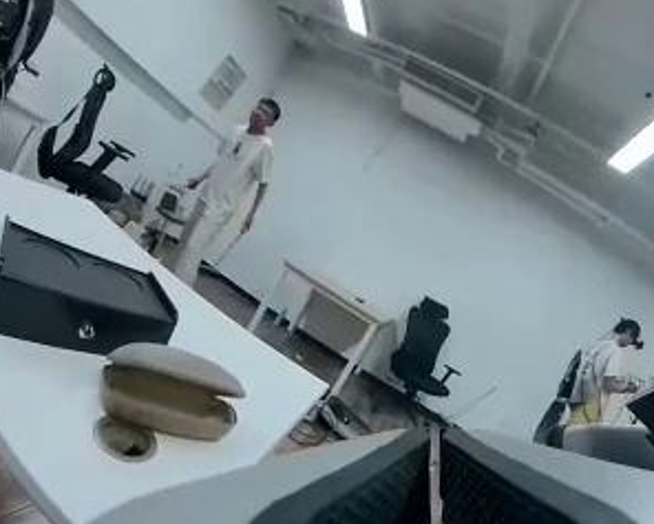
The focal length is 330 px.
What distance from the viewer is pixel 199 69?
3411 mm

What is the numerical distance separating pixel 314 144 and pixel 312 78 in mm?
1019

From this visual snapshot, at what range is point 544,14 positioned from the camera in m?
2.000

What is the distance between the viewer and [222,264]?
4.202 metres

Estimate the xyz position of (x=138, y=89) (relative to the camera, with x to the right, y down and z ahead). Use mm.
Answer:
(-1890, -1611, 3025)

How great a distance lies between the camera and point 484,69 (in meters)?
2.966

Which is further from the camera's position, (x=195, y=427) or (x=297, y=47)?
(x=297, y=47)

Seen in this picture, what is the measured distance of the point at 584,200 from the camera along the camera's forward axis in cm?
259.2

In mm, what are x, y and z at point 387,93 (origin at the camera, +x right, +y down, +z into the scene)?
(674, -2127, 3932)

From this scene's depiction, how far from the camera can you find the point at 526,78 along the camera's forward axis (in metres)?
2.698

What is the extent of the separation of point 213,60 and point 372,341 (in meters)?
3.482

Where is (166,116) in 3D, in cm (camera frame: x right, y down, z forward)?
(-176.5, -152.0, 347.6)

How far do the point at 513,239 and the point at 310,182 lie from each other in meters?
2.474

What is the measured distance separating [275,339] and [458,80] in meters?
3.046

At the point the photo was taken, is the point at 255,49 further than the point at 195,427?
Yes

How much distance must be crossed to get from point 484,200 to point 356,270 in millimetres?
1672

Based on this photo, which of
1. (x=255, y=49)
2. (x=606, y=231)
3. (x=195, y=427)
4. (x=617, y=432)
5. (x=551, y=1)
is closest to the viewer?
(x=617, y=432)

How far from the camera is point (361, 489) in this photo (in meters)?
0.078

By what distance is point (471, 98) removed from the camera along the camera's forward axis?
3.016 m

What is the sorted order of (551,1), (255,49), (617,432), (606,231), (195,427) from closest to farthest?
(617,432) → (195,427) → (551,1) → (606,231) → (255,49)

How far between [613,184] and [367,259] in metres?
3.060

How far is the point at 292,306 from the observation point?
151.99 inches

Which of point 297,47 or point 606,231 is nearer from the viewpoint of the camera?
point 606,231
